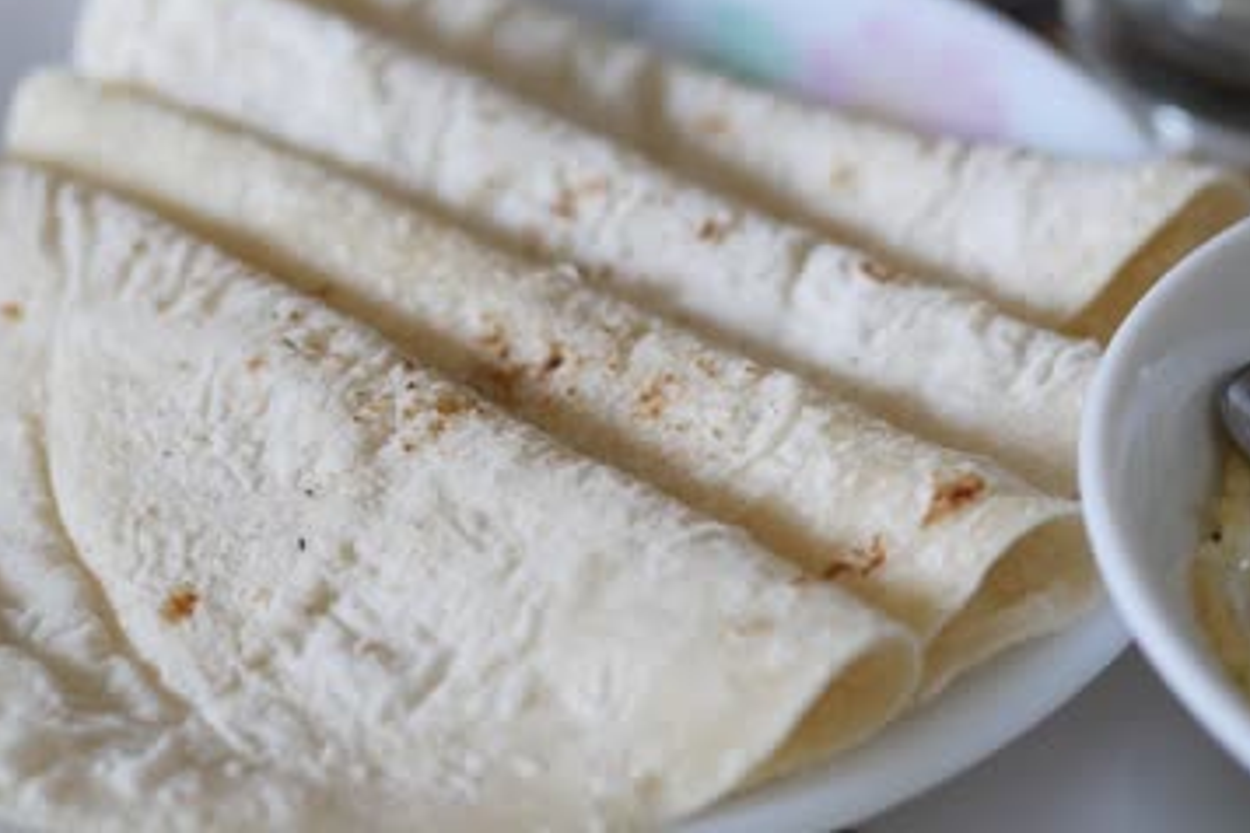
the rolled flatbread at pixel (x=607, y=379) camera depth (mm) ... 399
